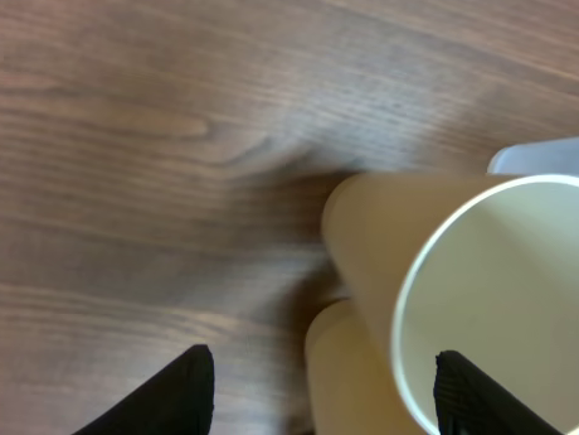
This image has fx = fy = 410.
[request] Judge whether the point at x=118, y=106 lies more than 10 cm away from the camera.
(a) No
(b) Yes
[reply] b
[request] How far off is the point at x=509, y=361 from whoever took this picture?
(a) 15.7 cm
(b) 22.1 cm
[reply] a
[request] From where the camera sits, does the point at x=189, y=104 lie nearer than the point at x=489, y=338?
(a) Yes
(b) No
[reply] b
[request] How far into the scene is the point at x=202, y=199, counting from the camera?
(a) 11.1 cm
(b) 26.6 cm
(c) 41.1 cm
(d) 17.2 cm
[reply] b
